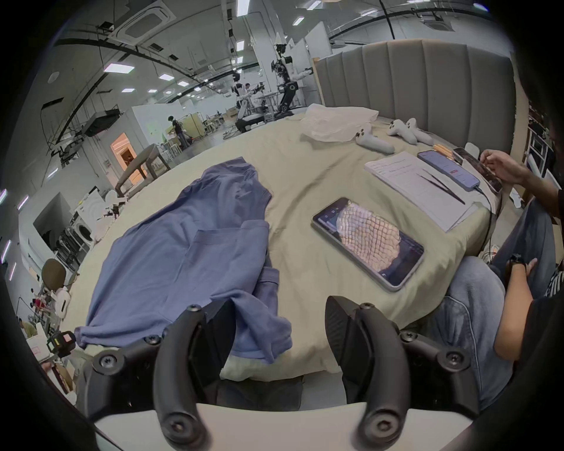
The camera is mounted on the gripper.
<question>the depth at pixel (376, 216), in centimetres?</question>
<answer>about 21.1 centimeters</answer>
<question>Which object has the greater depth, pixel (180, 257) or pixel (186, 196)?</question>
<answer>pixel (186, 196)</answer>
<question>depth of pixel (283, 205)
I need it in centimetres.</question>
<answer>about 28.9 centimeters</answer>
<question>Tell me the distance from the camera to pixel (315, 256). I need it in centimetres.</question>
<answer>about 20.0 centimeters</answer>
